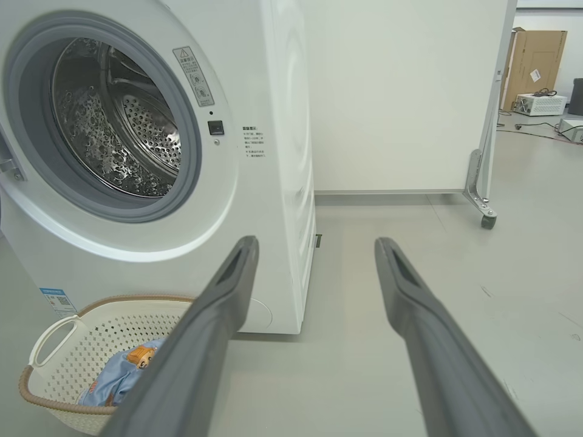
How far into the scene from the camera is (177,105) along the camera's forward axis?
444 millimetres

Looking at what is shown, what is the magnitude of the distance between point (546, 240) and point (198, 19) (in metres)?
1.074

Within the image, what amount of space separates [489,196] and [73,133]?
1.356 metres

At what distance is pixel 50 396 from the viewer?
0.478 m

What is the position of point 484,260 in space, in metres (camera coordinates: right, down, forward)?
(0.553, 0.119, 0.819)

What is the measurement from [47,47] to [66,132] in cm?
18.7

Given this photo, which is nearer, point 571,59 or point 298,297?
point 298,297

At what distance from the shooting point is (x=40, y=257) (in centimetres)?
60.3

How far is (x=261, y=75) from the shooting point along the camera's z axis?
396 millimetres

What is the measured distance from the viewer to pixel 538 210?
1.028 m

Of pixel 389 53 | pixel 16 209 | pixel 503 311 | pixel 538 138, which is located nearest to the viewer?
pixel 16 209

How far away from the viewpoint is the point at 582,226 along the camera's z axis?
91.6 cm

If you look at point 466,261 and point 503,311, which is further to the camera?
point 466,261

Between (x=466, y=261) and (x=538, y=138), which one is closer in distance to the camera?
(x=466, y=261)

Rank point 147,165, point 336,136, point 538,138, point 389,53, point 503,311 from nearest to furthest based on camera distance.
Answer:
1. point 503,311
2. point 147,165
3. point 389,53
4. point 336,136
5. point 538,138

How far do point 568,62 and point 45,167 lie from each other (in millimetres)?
3529

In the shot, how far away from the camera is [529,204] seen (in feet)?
3.527

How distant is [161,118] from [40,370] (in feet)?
2.038

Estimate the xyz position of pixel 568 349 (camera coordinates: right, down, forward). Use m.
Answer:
(0.556, 0.262, 0.539)

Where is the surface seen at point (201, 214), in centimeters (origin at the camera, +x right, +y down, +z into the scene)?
(-15.5, -0.7, 52.8)

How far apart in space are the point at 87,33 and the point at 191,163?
8.08 inches

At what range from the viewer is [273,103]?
16.28 inches

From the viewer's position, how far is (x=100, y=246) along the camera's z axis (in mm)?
584
